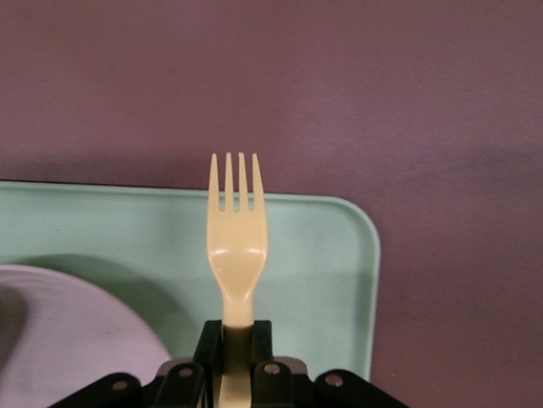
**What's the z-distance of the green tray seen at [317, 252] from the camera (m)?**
0.237m

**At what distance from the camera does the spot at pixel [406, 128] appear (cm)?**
23.8cm

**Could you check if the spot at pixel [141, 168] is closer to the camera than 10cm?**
no

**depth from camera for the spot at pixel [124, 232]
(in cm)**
22.7cm

